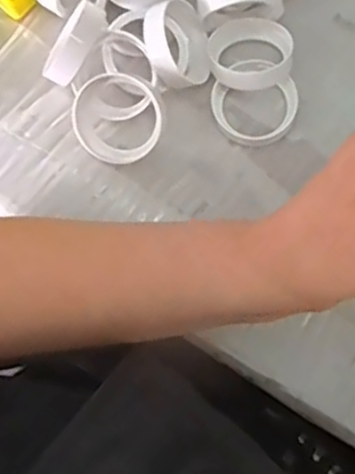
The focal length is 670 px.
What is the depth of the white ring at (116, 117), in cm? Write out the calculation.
Edge pixels: (116, 73), (116, 166)
Physical size ≈ 5.7 cm
Size in pixels = 166 - 73 = 93 px
Distance from the camera = focal length * physical size / size in pixels = 670 * 5.7 / 93 = 41.1 cm
